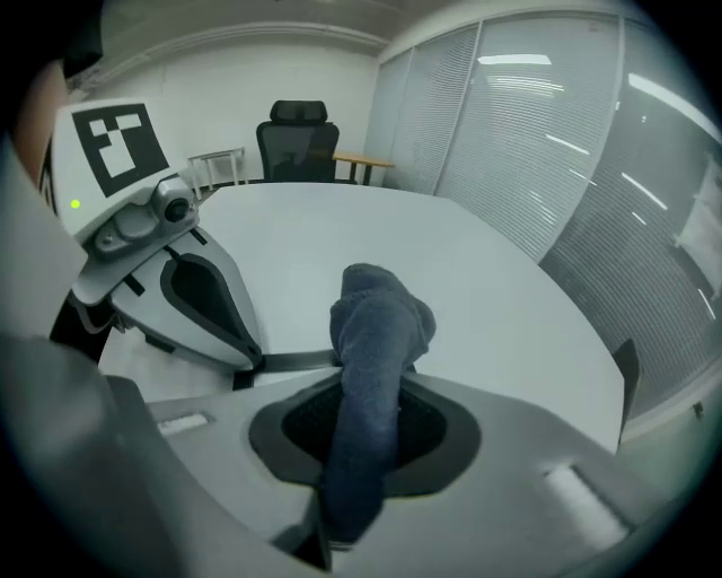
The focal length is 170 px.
what is distance of pixel (348,157) to the camera
Use meters. Tell me briefly. It's 1.49 meters away.
How far away does the dark blue cloth at (371,362) sit from the point where this was shot, in meters? Tell me briefly. 0.08 meters.
Estimate the distance that separates the dark blue cloth at (371,362) and pixel (503,245). Use meters. Tell me briefly. About 0.64 meters.
